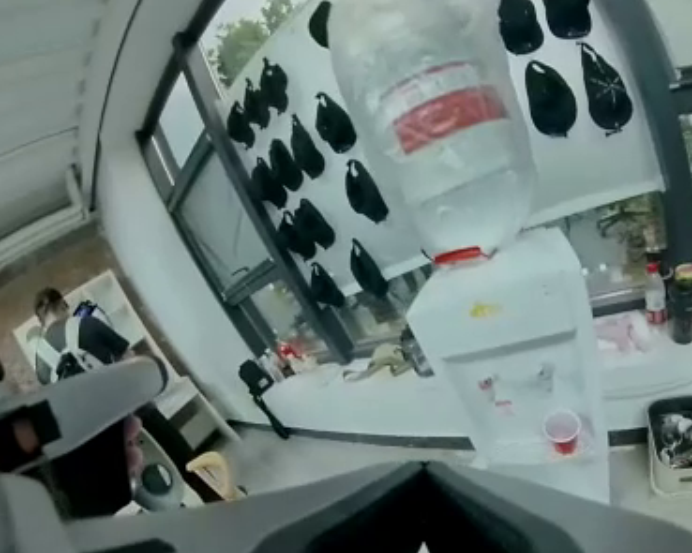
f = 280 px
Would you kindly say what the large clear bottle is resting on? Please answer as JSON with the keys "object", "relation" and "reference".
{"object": "large clear bottle", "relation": "on", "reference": "water dispenser"}

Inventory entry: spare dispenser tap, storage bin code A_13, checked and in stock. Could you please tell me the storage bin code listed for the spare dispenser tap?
The storage bin code for the spare dispenser tap is A_13.

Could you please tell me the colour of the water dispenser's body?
White

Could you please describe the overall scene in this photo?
This is an indoor room with large windows, where many dark items hang in rows on a white panel. A white water dispenser with a large clear bottle stands in front, and someone with light-coloured straps across their back is near some white shelving on the left. Parts of a grey gripper are visible along the bottom and left edges.

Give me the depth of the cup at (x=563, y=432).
about 40.7 centimetres

